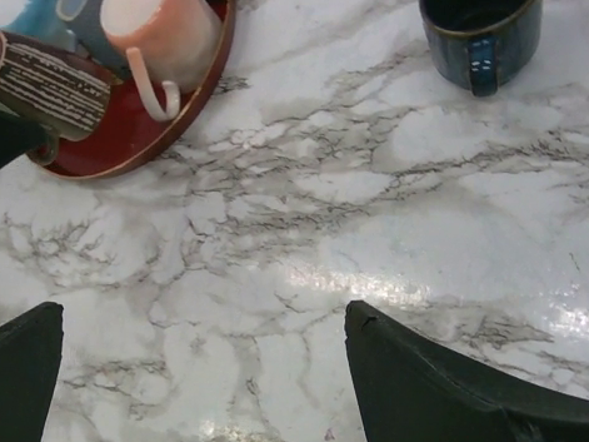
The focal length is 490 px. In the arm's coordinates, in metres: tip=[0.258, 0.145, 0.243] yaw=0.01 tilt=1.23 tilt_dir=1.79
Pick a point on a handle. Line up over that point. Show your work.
Handle: at (482, 50)
Spot straight below the gripper: (385, 361)
Gap right in the image ≈ 0.091 m
Gap up in the image ≈ 0.163 m
Image right, in the arm's axes = (cos(yaw), sin(yaw)) = (cos(0.01), sin(0.01)) = (1.000, 0.010)
Image up, in the arm's axes = (-sin(yaw), cos(yaw)) = (-0.010, 1.000)
Move = gap right × image right + gap up × image up = 0.091 × (1.000, 0.010) + 0.163 × (-0.010, 1.000) = (0.089, 0.164) m
Goal = tip + move = (0.258, 0.145) + (0.089, 0.164) = (0.347, 0.309) m
Distance to move = √(0.089² + 0.164²) = 0.187 m
Lined up to begin with (within 0.02 m)? 0.187 ≥ 0.02, so no
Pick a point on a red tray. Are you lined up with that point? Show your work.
Red tray: at (128, 138)
Spot straight below the gripper: (385, 361)
Gap right in the image ≈ -0.232 m
Gap up in the image ≈ 0.234 m
Image right, in the arm's axes = (cos(yaw), sin(yaw)) = (cos(0.01), sin(0.01)) = (1.000, 0.010)
Image up, in the arm's axes = (-sin(yaw), cos(yaw)) = (-0.010, 1.000)
Move = gap right × image right + gap up × image up = -0.232 × (1.000, 0.010) + 0.234 × (-0.010, 1.000) = (-0.234, 0.232) m
Goal = tip + move = (0.258, 0.145) + (-0.234, 0.232) = (0.024, 0.377) m
Distance to move = √((-0.234)² + 0.232²) = 0.330 m
Lined up (within 0.02 m)? 0.330 ≥ 0.02, so no
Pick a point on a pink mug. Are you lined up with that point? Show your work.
Pink mug: at (156, 19)
Spot straight below the gripper: (385, 361)
Gap right in the image ≈ -0.128 m
Gap up in the image ≈ 0.270 m
Image right, in the arm's axes = (cos(yaw), sin(yaw)) = (cos(0.01), sin(0.01)) = (1.000, 0.010)
Image up, in the arm's axes = (-sin(yaw), cos(yaw)) = (-0.010, 1.000)
Move = gap right × image right + gap up × image up = -0.128 × (1.000, 0.010) + 0.270 × (-0.010, 1.000) = (-0.131, 0.269) m
Goal = tip + move = (0.258, 0.145) + (-0.131, 0.269) = (0.127, 0.414) m
Distance to move = √((-0.131)² + 0.269²) = 0.299 m
Lined up (within 0.02 m)? 0.299 ≥ 0.02, so no
